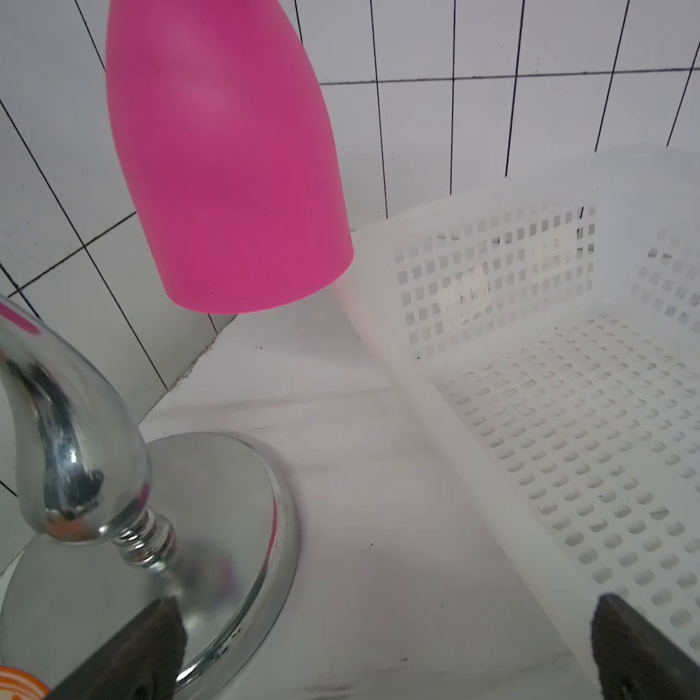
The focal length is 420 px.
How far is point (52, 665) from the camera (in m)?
0.176
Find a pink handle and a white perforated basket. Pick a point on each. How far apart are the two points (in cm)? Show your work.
Pink handle: at (223, 136), depth ≈ 13.3 cm
White perforated basket: at (652, 334), depth ≈ 30.2 cm
Difference across the image ≈ 25.3 cm
Depth difference = 30.2 - 13.3 = 16.9 cm
Total distance = sqrt(difference across the image^2 + depth difference^2) = sqrt(25.3^2 + 16.9^2) = 30.4 cm
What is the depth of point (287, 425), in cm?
27.8
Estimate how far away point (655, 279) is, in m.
0.303
